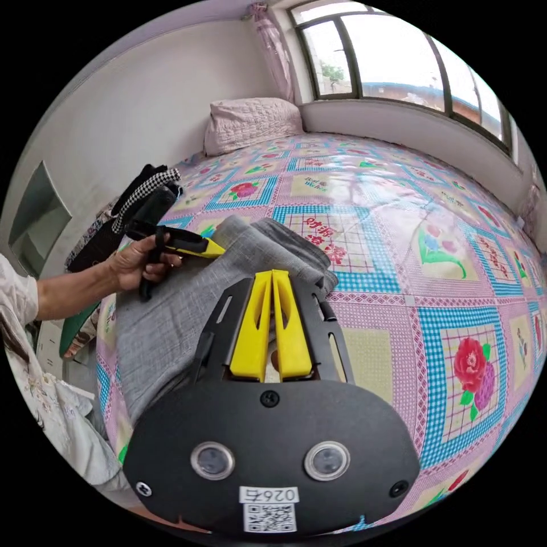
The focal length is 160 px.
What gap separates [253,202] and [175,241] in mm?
281

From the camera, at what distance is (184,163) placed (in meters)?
1.324

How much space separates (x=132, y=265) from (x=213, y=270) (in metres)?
0.151

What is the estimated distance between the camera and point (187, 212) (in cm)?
52.0

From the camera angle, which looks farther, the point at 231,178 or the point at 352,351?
the point at 231,178

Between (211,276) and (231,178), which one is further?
(231,178)

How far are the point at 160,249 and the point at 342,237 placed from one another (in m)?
0.325

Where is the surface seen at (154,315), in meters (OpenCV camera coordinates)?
(-0.193, 0.062, 0.224)

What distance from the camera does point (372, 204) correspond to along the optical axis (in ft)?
1.091

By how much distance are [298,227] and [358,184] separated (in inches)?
10.92

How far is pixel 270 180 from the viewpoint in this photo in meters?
0.514

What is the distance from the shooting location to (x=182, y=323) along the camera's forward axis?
20.5cm

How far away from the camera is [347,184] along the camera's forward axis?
407 mm

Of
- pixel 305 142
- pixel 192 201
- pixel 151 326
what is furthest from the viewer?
pixel 305 142

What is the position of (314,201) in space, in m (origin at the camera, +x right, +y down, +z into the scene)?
(0.111, -0.191, 0.374)

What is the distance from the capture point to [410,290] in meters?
0.195

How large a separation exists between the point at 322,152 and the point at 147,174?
0.867 m

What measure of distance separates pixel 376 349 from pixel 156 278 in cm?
35.8

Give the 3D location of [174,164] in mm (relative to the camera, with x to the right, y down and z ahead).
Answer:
(-1029, -1202, 1294)

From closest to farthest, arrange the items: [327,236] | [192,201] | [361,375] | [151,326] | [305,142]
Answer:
[361,375] → [151,326] → [327,236] → [192,201] → [305,142]

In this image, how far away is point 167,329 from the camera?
0.204 m

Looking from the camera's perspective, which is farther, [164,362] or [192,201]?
[192,201]

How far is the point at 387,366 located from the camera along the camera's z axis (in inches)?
5.84
